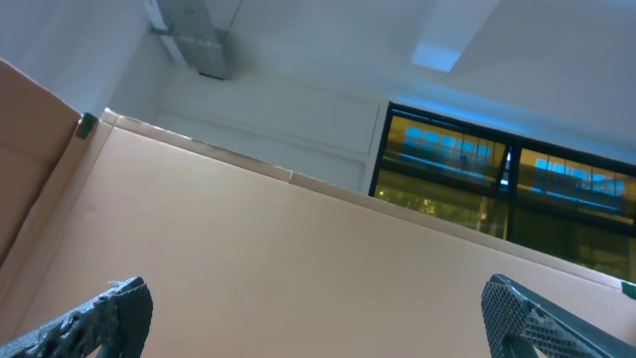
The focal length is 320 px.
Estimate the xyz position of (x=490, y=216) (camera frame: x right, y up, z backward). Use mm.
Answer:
(1490, -322, -2784)

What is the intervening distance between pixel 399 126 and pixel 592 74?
1.388m

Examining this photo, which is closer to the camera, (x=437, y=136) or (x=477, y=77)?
(x=477, y=77)

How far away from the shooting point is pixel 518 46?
2.197 metres

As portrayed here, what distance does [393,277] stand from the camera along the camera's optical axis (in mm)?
811

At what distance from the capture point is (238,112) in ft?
8.845

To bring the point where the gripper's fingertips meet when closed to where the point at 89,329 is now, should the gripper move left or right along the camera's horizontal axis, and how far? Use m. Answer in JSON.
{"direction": "left", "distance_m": 0.049}

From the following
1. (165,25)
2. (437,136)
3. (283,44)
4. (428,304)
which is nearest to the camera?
(428,304)

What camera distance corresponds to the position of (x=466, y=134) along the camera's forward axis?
2.915 metres

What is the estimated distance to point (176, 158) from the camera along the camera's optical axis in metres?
0.823

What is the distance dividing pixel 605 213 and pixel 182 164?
3447 millimetres

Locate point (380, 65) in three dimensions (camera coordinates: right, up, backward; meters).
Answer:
(0.491, 0.911, -2.574)

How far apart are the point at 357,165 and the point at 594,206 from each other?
82.92 inches

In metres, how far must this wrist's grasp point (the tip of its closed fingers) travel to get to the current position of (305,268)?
0.720

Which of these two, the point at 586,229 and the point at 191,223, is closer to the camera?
the point at 191,223

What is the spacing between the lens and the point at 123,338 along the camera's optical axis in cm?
8.2

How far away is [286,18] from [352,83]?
0.749 meters

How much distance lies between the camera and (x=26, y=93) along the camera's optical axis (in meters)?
0.618

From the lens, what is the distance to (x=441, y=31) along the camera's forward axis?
6.875ft

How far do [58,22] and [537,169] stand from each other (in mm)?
3838

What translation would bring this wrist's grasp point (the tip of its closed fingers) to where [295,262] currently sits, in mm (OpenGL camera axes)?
(-56, -169, -697)

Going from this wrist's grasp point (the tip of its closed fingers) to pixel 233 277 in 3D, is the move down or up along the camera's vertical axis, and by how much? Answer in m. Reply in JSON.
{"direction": "down", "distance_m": 0.201}

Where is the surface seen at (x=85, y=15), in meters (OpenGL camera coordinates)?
(-1.660, 1.168, -2.276)

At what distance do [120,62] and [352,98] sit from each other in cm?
177.9

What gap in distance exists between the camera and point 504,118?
2733mm

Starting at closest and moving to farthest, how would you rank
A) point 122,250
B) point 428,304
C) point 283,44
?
point 122,250 < point 428,304 < point 283,44
